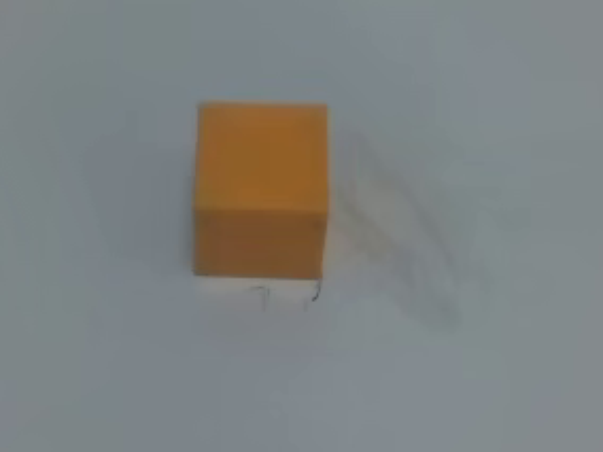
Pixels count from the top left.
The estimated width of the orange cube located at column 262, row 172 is 0.037 m.
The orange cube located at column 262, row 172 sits 0.363 m from the camera.
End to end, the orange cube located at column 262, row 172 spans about 0.054 m.
